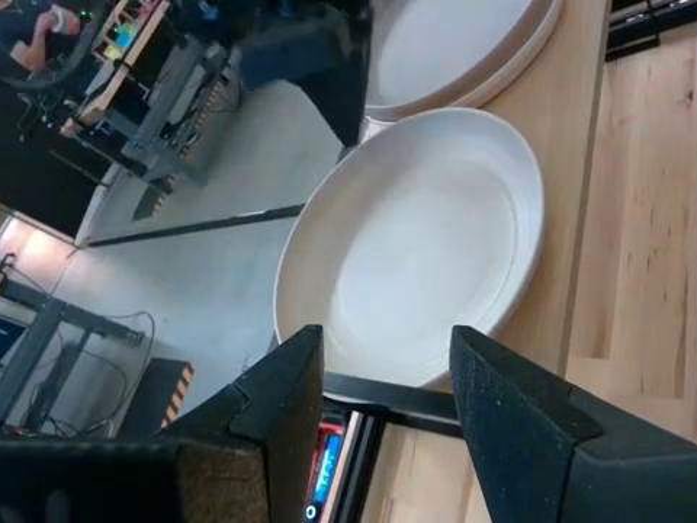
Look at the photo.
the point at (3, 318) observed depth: 2721 mm
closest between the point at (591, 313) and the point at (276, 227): the point at (591, 313)
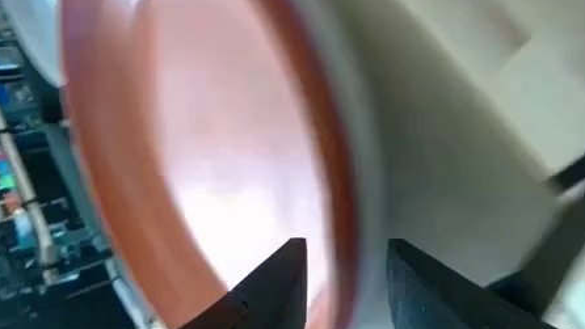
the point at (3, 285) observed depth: 3440 mm
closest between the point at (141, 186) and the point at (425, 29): the point at (141, 186)
